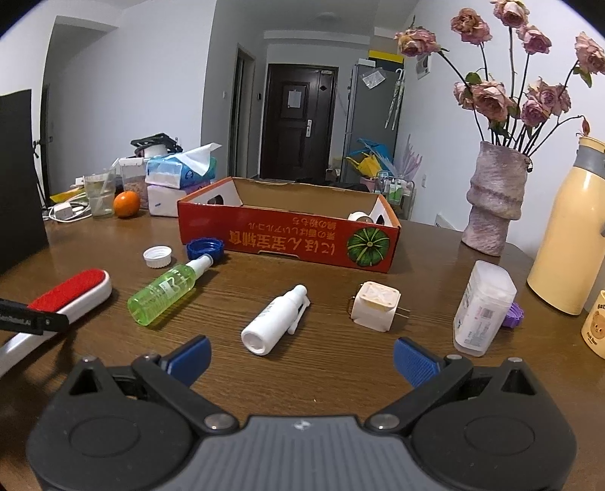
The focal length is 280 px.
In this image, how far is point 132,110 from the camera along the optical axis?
2308 millimetres

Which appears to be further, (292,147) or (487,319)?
(292,147)

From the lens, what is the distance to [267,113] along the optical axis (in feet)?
13.895

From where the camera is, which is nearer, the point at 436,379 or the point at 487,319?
the point at 436,379

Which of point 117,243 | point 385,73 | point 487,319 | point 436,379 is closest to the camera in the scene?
point 436,379

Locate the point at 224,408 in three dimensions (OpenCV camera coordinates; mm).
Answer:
(-58, 101, 187)

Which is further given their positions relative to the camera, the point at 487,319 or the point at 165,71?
the point at 165,71

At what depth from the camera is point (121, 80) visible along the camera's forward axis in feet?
6.965

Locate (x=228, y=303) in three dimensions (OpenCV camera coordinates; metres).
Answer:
(-0.083, 0.034, 0.303)

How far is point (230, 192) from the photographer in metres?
0.571

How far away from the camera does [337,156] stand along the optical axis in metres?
4.499

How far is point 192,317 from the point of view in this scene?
275 millimetres

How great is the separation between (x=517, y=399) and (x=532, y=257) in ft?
2.834

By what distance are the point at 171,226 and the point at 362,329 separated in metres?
0.408

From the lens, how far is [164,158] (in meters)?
0.494

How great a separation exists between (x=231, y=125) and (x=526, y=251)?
3.695 meters

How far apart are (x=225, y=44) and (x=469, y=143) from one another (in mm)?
2866

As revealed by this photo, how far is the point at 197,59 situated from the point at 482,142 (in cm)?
285.0

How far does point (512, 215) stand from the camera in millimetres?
469

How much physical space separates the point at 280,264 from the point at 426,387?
0.334 meters

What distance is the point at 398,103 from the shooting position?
252.3 centimetres

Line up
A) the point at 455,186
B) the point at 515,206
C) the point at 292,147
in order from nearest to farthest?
1. the point at 515,206
2. the point at 455,186
3. the point at 292,147

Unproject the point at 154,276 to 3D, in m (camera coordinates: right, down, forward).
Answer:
(-0.197, 0.005, 0.335)
